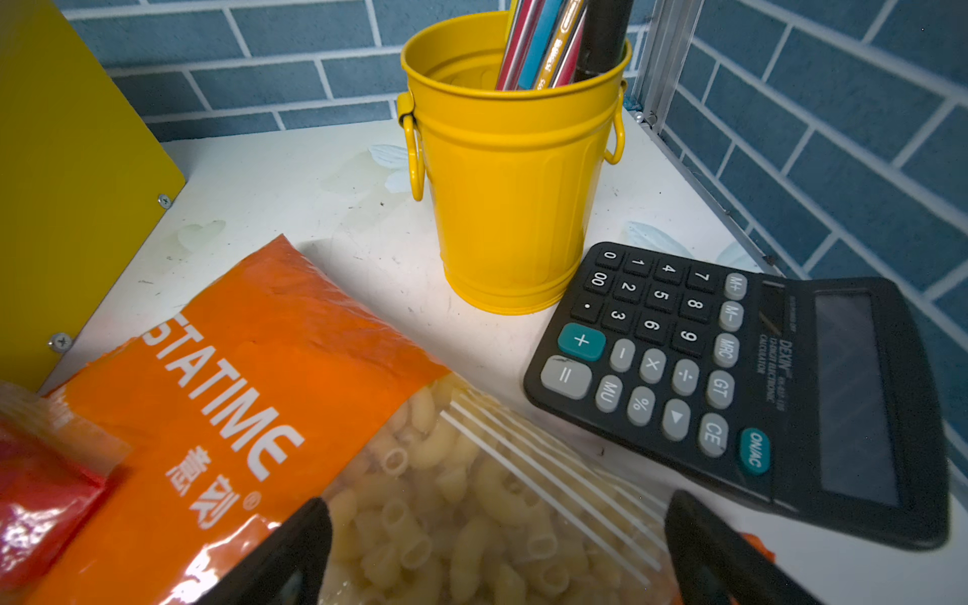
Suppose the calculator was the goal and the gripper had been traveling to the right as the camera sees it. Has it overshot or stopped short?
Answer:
stopped short
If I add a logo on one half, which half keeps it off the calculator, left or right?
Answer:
left
